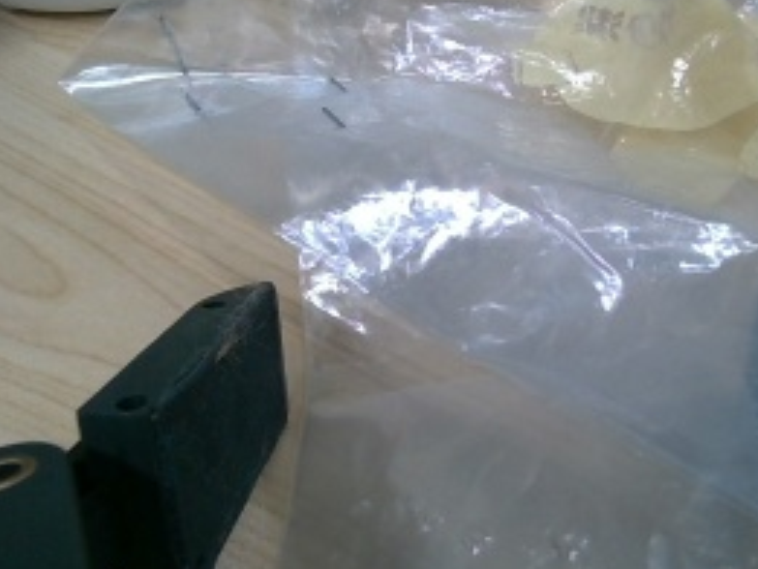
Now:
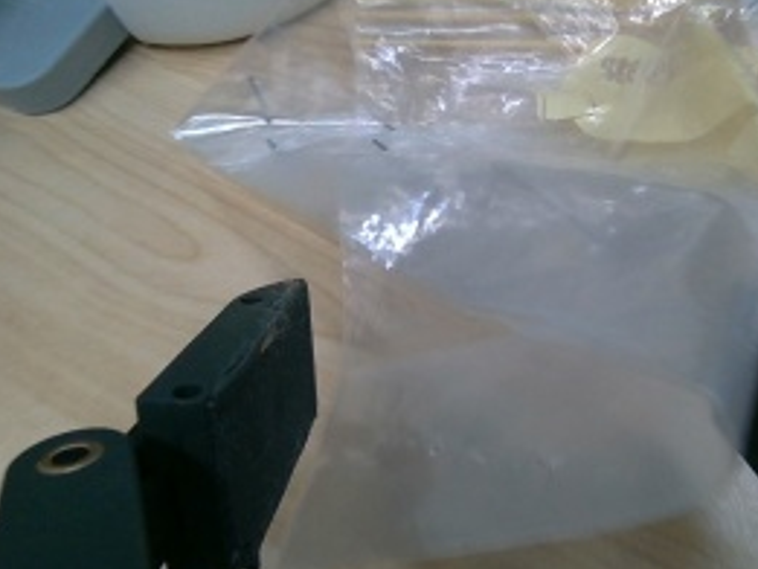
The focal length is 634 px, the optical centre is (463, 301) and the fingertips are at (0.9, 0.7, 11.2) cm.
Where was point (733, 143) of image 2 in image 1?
[746, 146]
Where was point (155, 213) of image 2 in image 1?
[9, 232]
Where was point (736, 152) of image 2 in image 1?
[750, 158]
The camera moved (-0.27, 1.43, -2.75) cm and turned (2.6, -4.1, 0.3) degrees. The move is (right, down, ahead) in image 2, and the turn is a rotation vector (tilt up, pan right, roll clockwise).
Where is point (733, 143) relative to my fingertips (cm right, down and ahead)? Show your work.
Match in image 1: (746, 146)
Lens distortion: small
Without the rotation = (746, 146) rotated by (-2.6, 4.1, -0.3) degrees = (798, 170)
Parallax in x = 798 - 733 = 65 px
Pixels from centre = 798 - 463 = 335 px
Depth = (focal length · move right - pixels from centre · move ahead) / parallax = (634 · (-0.27) - 335 · (-2.75)) / 65 = (-171.18 - (-921.25)) / 65 = 750.07 / 65 = 11.5 cm
Right of the camera = (x - centre x) · depth / focal length = (733 - 463) · 11.5 / 634 = 4.9 cm
Down from the camera = (y - centre y) · depth / focal length = (143 - 301) · 11.5 / 634 = -2.9 cm
From the fingertips = (right, down, depth) - fingertips = (4.9, -2.9, 11.5) - (0.9, 0.7, 11.2) = (4.0, -3.6, 0.3) cm
Between the fingers? no
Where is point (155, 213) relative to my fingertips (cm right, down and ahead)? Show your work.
Match in image 1: (9, 232)
Lens distortion: small
Without the rotation = (9, 232) rotated by (-2.6, 4.1, -0.3) degrees = (76, 266)
Parallax in x = 76 - 155 = -79 px
Pixels from centre = 76 - 463 = -387 px
Depth = (focal length · move right - pixels from centre · move ahead) / parallax = (634 · (-0.27) - (-387) · (-2.75)) / (-79) = (-171.18 - 1064.25) / (-79) = -1235.43 / (-79) = 15.6 cm
Right of the camera = (x - centre x) · depth / focal length = (155 - 463) · 15.6 / 634 = -7.6 cm
Down from the camera = (y - centre y) · depth / focal length = (213 - 301) · 15.6 / 634 = -2.2 cm
From the fingertips = (right, down, depth) - fingertips = (-7.6, -2.2, 15.6) - (0.9, 0.7, 11.2) = (-8.5, -2.9, 4.4) cm
Between the fingers? no
